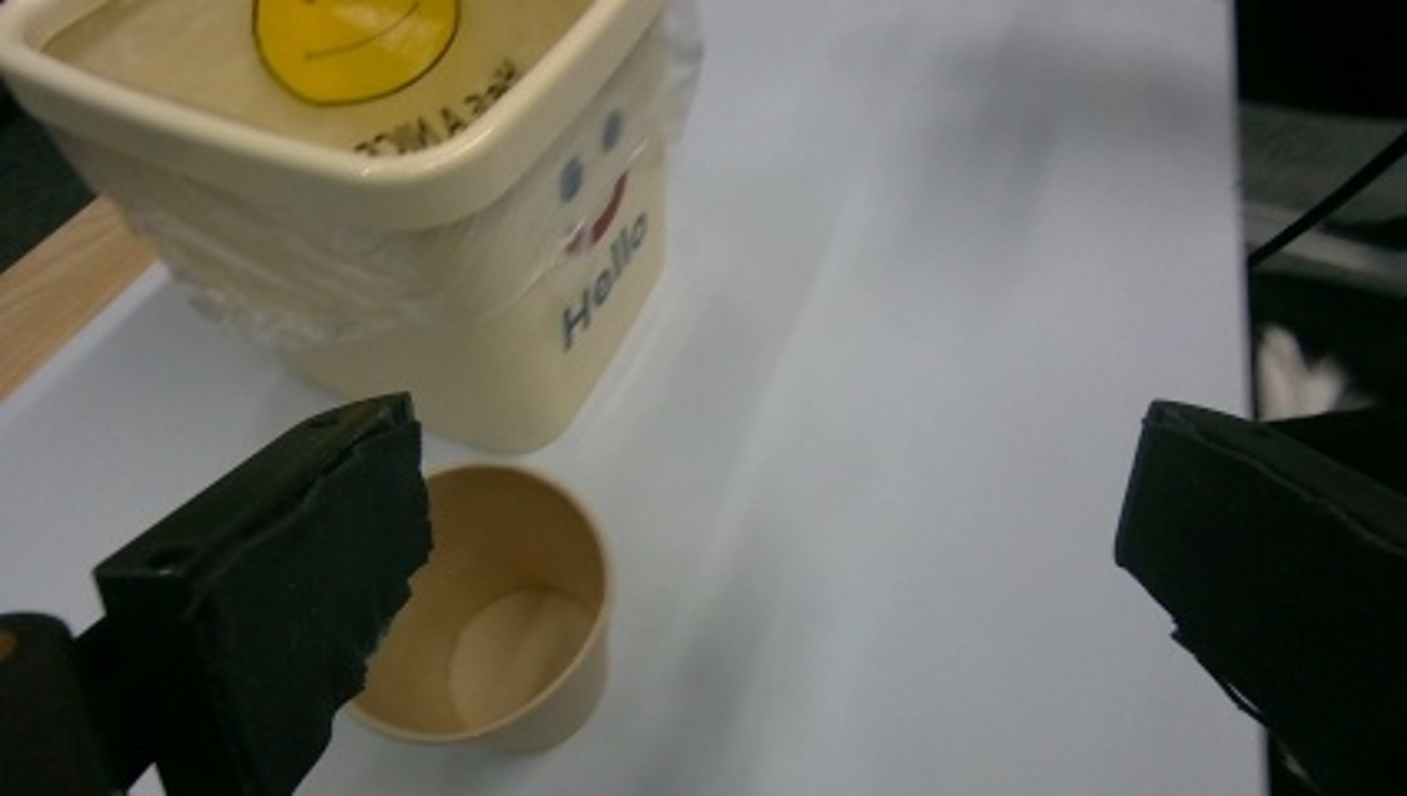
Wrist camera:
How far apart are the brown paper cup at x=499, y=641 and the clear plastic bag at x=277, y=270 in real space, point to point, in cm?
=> 14.1 cm
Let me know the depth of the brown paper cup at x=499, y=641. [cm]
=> 25.0 cm
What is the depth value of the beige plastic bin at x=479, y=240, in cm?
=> 19.4 cm
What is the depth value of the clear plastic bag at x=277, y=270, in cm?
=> 21.9 cm
